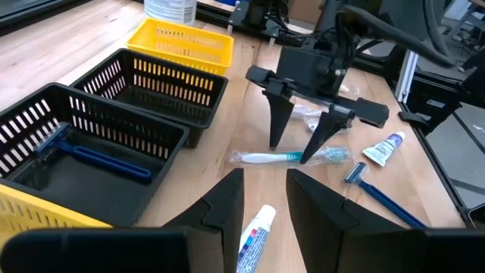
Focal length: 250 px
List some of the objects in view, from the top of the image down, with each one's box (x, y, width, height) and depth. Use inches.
yellow plastic basket: [127, 18, 106, 58], 17.6 in
black plastic basket: [71, 49, 156, 99], 14.2 in
black plastic basket: [0, 83, 188, 144], 10.5 in
blue razor: [35, 122, 117, 57], 10.1 in
white toothpaste tube: [362, 132, 43, 35], 14.9 in
blue razor: [345, 162, 82, 67], 13.0 in
yellow plastic basket: [0, 185, 111, 62], 6.9 in
white toothpaste tube: [236, 205, 40, 68], 8.9 in

